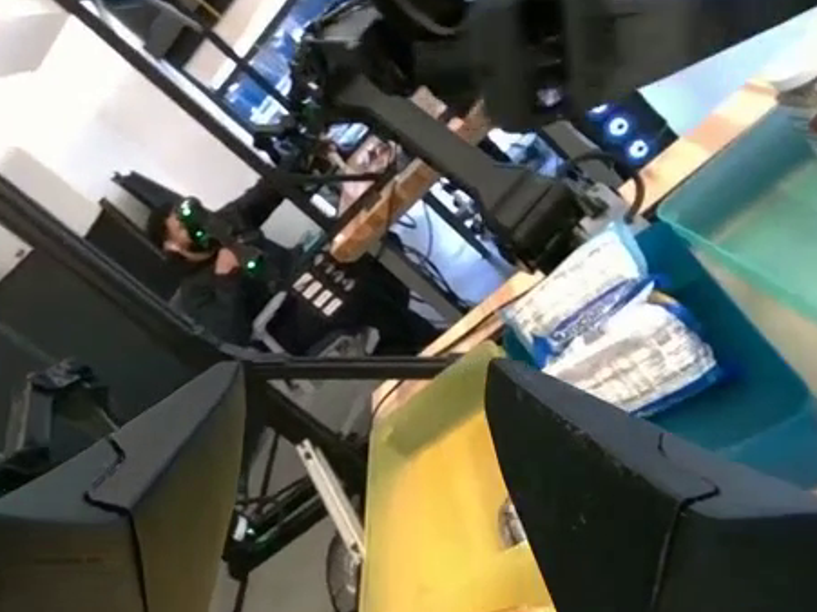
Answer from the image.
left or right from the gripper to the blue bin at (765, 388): right
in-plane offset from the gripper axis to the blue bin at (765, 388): right: 30.5 cm, then down: 15.6 cm
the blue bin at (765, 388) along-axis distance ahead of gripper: 27.1 cm
